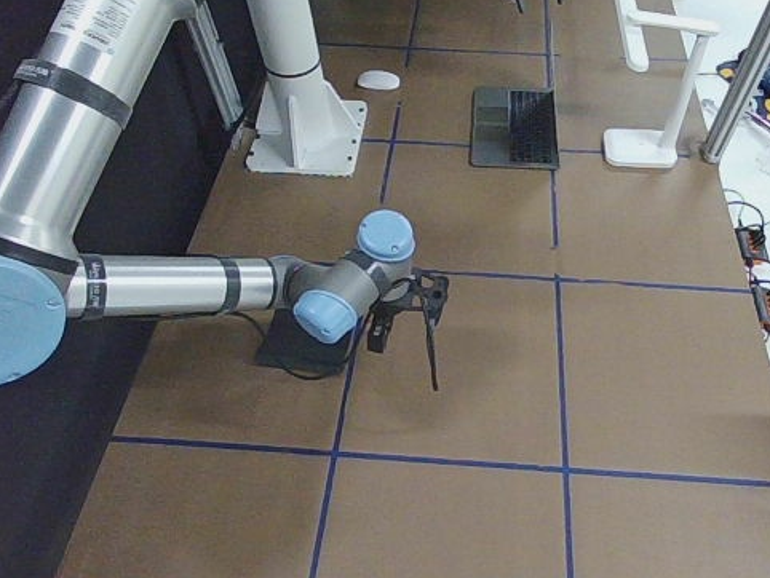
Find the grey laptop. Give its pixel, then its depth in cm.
(508, 128), 149.6 cm
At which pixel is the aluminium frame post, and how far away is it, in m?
(734, 110), 1.315 m
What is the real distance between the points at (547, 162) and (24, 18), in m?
1.04
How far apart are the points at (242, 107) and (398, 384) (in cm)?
79.8
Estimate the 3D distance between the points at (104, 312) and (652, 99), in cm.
140.7
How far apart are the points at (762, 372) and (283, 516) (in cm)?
90.3
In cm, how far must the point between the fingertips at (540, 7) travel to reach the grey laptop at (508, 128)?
29.2
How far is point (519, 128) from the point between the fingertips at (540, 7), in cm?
29.0
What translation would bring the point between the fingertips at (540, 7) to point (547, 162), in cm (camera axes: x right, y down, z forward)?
3.7, 31.4, 13.4
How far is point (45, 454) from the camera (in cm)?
101.6
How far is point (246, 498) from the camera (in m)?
0.98
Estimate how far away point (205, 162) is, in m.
1.56
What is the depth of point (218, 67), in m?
1.32
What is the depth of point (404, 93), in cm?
159.0
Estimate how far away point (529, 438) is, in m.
1.04
